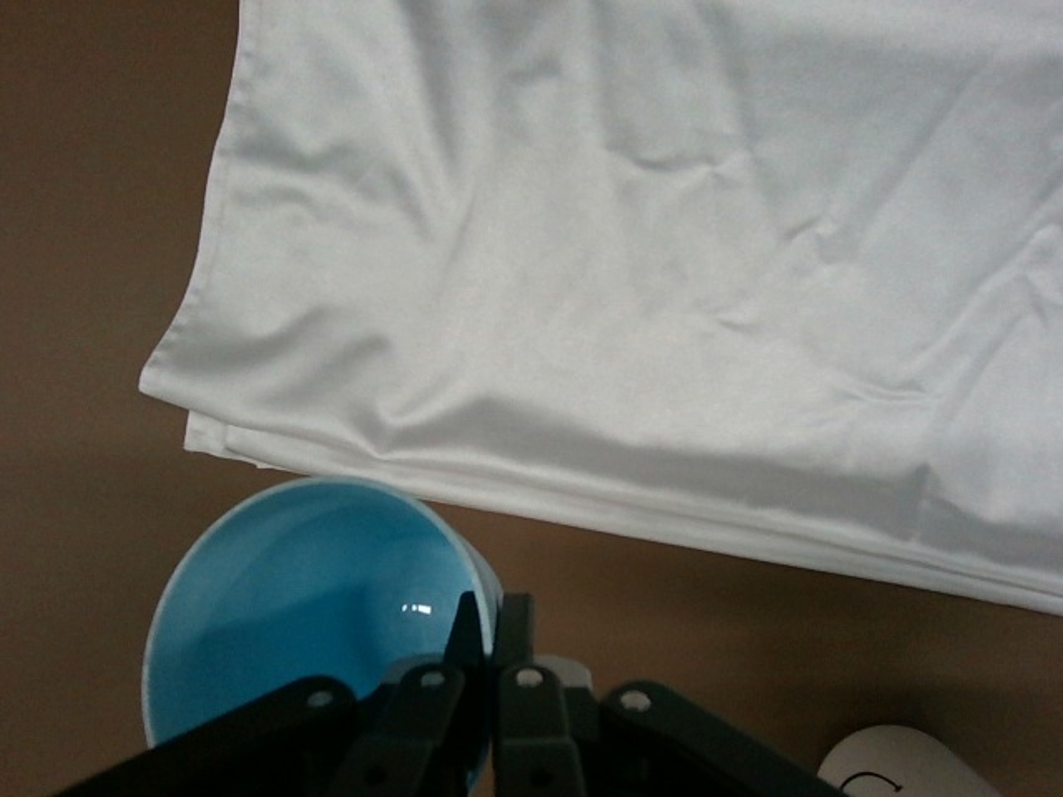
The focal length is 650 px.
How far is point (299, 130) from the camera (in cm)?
36.8
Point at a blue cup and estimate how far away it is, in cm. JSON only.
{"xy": [329, 576], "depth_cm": 18.6}
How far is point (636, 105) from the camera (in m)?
0.363
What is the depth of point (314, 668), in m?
0.181
